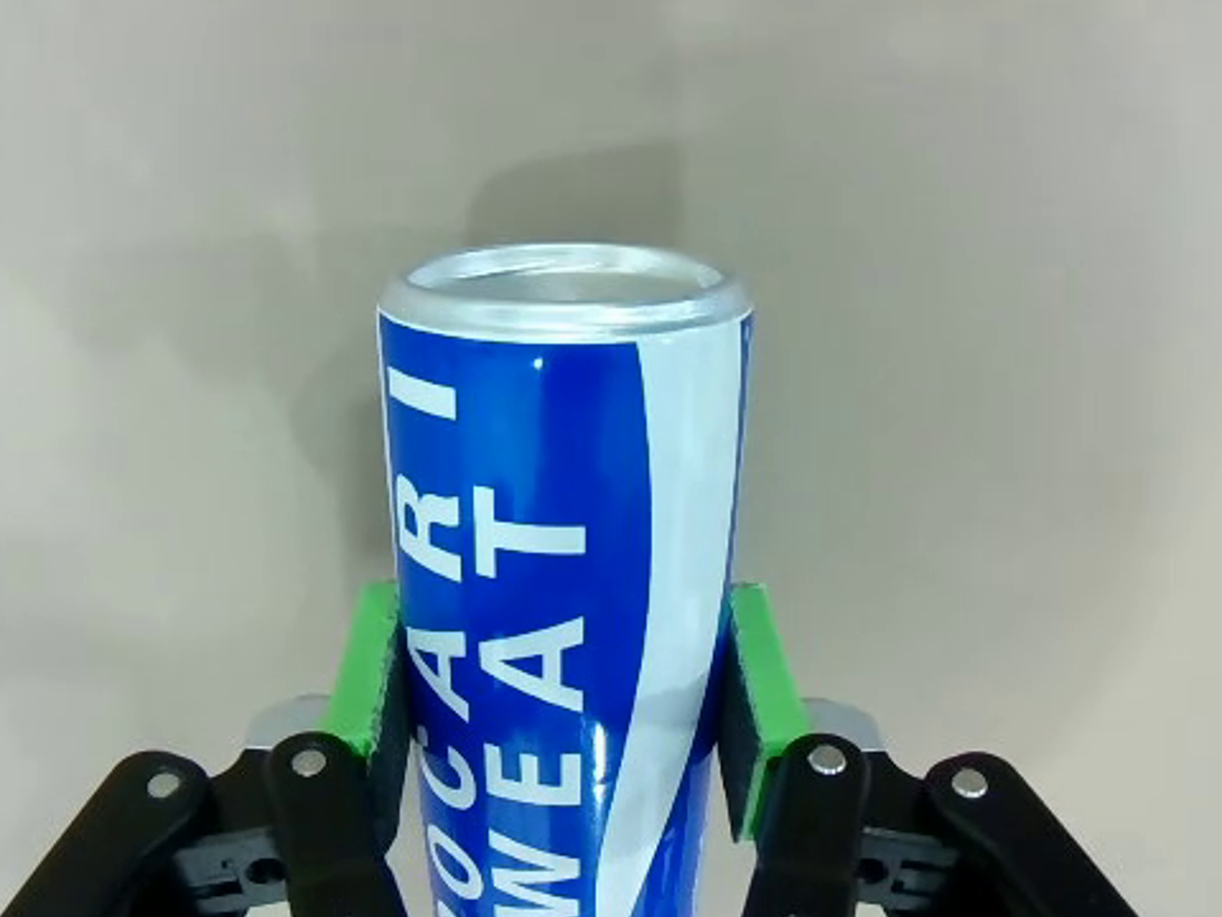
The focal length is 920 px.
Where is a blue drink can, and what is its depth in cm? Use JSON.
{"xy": [561, 378], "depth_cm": 10.4}
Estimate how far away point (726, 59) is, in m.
0.156
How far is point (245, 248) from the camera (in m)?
0.150
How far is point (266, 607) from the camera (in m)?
0.172
